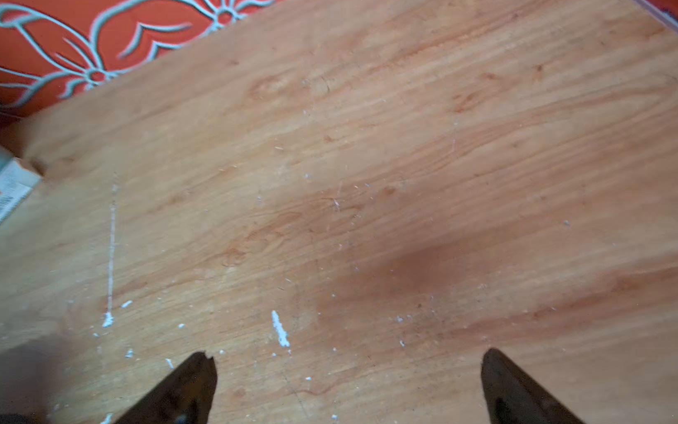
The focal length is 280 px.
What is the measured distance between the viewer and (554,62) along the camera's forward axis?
0.817 feet

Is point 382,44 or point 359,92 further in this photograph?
point 382,44

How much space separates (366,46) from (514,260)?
26.7cm

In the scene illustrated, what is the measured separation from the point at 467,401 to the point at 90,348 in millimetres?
314

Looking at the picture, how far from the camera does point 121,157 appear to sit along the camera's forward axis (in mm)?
362

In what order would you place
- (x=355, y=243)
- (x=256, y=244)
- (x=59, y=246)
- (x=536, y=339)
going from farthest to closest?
(x=59, y=246), (x=256, y=244), (x=355, y=243), (x=536, y=339)

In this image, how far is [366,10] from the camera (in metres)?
0.355

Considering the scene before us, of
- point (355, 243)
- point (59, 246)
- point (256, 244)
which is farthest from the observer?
point (59, 246)

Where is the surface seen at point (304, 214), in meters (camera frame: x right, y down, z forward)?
(-0.031, 0.002, 0.253)

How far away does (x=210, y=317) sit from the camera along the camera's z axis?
237mm

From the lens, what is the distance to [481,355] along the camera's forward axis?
177 mm

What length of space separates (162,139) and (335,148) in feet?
0.768

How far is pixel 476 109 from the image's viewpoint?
251 mm

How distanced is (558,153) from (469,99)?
3.40 inches

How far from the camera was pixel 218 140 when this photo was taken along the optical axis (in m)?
0.325

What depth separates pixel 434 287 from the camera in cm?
20.0

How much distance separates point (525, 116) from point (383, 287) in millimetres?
183

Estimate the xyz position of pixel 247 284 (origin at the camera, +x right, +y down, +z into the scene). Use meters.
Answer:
(-0.078, 0.057, 0.240)

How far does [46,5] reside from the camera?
0.401 metres

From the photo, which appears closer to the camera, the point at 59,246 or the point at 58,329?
the point at 58,329

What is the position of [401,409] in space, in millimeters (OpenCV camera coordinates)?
(40, 116, 177)

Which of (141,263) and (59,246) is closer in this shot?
(141,263)

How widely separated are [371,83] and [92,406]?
36.9 cm
